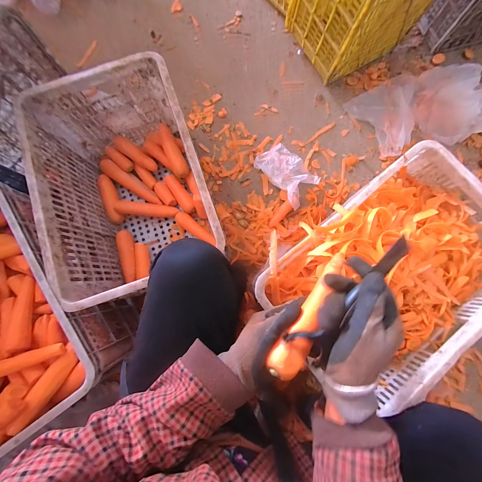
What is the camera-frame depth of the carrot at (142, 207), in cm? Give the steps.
Opposite edges: (114, 206), (179, 212)
True size across the line of sight ≈ 20.0 cm
Size in the image = √((179 − 114)² + (212 − 206)²) = 65 px
Focal length ≈ 220 px
Depth = focal length × true size / size in the image = 220 × 20.0 / 65 = 67.7 cm
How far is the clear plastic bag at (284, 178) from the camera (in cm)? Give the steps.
Opposite edges: (254, 159), (299, 205)
True size across the line of sight ≈ 21.4 cm
Size in the image = √((299 − 254)² + (205 − 159)²) = 64 px
Depth = focal length × true size / size in the image = 220 × 21.4 / 64 = 73.6 cm
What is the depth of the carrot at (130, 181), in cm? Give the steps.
Opposite edges: (100, 162), (161, 203)
True size across the line of sight ≈ 23.6 cm
Size in the image = √((161 − 100)² + (203 − 162)²) = 73 px
Depth = focal length × true size / size in the image = 220 × 23.6 / 73 = 71.1 cm
